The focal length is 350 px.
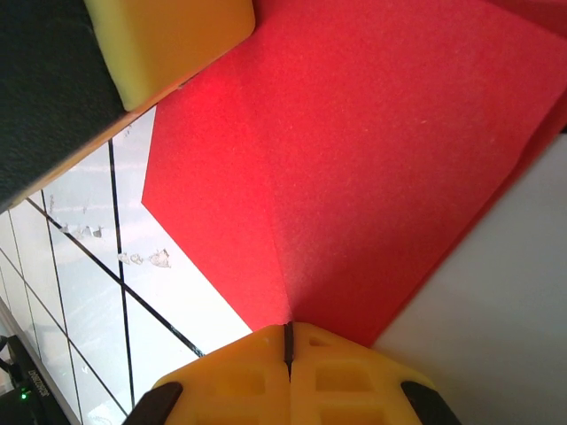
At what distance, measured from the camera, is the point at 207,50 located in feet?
0.214

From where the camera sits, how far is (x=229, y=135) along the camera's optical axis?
0.093m

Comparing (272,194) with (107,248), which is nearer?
(272,194)

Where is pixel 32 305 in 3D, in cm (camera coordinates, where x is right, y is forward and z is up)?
(-23.4, 32.2, -8.4)

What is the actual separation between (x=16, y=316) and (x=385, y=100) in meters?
0.486

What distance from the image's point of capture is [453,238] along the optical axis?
62 mm

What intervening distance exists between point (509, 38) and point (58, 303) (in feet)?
0.983

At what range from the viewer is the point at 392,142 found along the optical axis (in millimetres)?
65

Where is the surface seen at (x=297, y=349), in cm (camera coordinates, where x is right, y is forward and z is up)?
(0.3, 7.5, -2.9)

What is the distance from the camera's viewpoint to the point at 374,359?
70 mm

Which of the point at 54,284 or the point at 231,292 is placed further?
the point at 54,284

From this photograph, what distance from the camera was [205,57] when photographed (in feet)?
0.214

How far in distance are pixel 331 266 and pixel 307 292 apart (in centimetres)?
1.1

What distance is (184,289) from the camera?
5.07 inches

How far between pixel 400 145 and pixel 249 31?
0.041 meters

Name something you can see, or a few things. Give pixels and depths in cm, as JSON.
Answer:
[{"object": "paper", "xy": [372, 177], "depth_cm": 6.9}]

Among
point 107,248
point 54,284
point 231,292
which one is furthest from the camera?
point 54,284

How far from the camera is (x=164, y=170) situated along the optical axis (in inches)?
4.66
